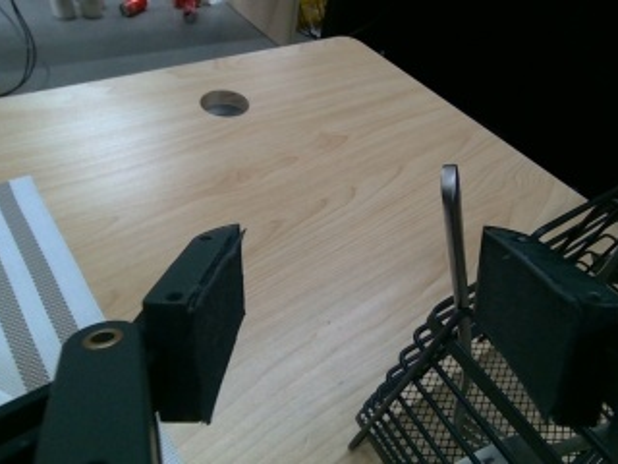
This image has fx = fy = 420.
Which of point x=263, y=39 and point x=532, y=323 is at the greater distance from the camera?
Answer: point x=263, y=39
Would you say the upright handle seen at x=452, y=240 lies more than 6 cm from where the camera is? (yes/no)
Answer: yes
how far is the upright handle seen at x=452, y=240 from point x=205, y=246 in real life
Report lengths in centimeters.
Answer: 5.3 cm
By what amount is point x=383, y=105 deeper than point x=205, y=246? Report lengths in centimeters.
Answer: 38.7 cm
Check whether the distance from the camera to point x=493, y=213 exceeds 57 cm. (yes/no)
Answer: no
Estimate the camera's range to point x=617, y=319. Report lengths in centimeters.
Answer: 6.6 cm
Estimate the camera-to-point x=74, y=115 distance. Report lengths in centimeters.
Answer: 38.5 cm
